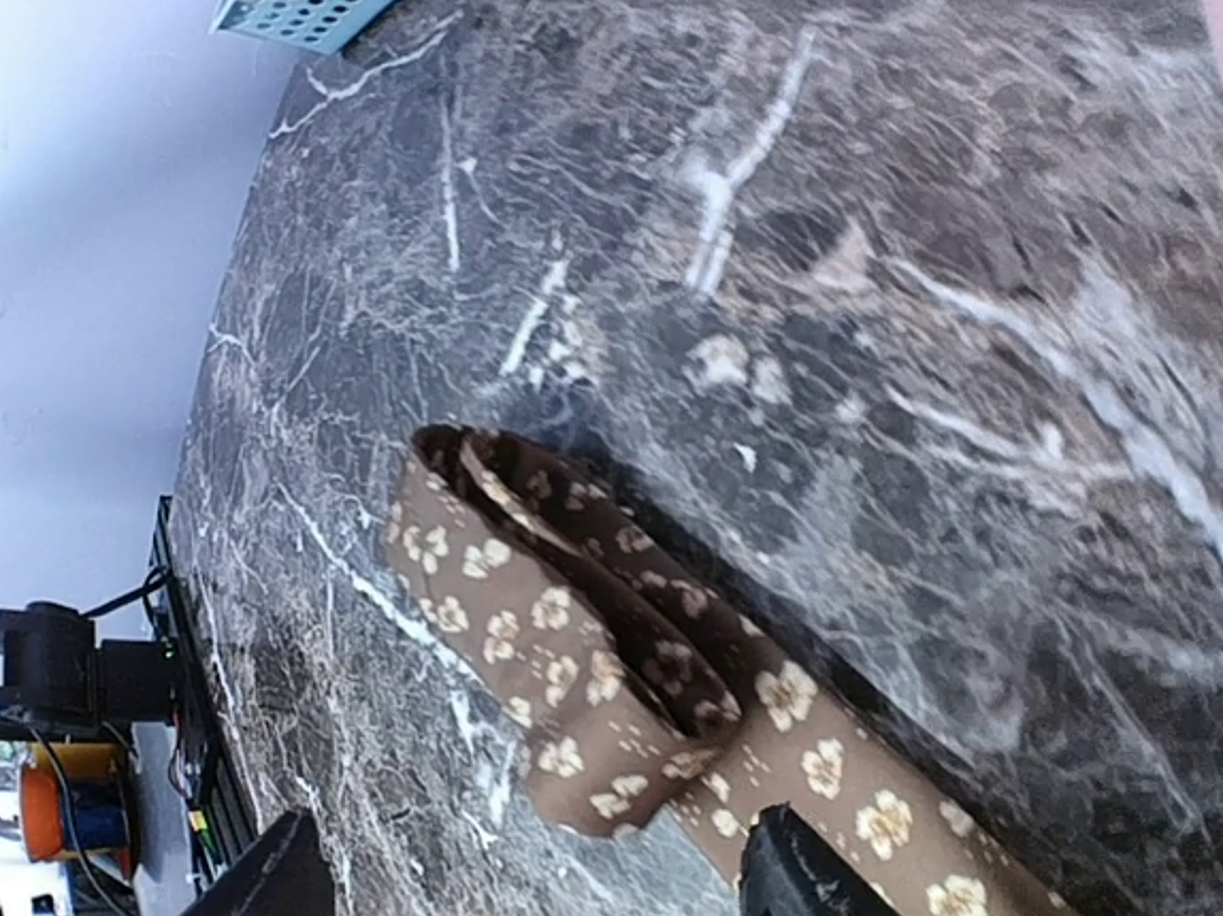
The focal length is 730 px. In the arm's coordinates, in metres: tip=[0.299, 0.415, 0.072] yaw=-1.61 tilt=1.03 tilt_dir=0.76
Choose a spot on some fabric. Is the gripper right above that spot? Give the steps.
Fabric: pixel (650, 699)
Spot straight below the gripper: (751, 786)
Gap right in the image ≈ -0.009 m
Gap up in the image ≈ 0.019 m
Image right, in the arm's axes = (cos(yaw), sin(yaw)) = (cos(-1.61), sin(-1.61)) = (-0.039, -0.999)
Image up, in the arm's axes = (-sin(yaw), cos(yaw)) = (0.999, -0.039)
Move = gap right × image right + gap up × image up = -0.009 × (-0.039, -0.999) + 0.019 × (0.999, -0.039) = (0.019, 0.008) m
New position = tip + move = (0.299, 0.415) + (0.019, 0.008) = (0.318, 0.423) m
Length of the move = √(0.019² + 0.008²) = 0.021 m
Lined up (within 0.02 m)? 0.021 ≥ 0.02, so no
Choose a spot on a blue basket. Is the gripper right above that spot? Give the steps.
Blue basket: pixel (305, 7)
Spot straight below the gripper: (751, 786)
Gap right in the image ≈ -0.216 m
Gap up in the image ≈ 0.358 m
Image right, in the arm's axes = (cos(yaw), sin(yaw)) = (cos(-1.61), sin(-1.61)) = (-0.039, -0.999)
Image up, in the arm's axes = (-sin(yaw), cos(yaw)) = (0.999, -0.039)
Move = gap right × image right + gap up × image up = -0.216 × (-0.039, -0.999) + 0.358 × (0.999, -0.039) = (0.366, 0.202) m
New position = tip + move = (0.299, 0.415) + (0.366, 0.202) = (0.665, 0.617) m
Length of the move = √(0.366² + 0.202²) = 0.418 m
Lined up (within 0.02 m)? 0.418 ≥ 0.02, so no
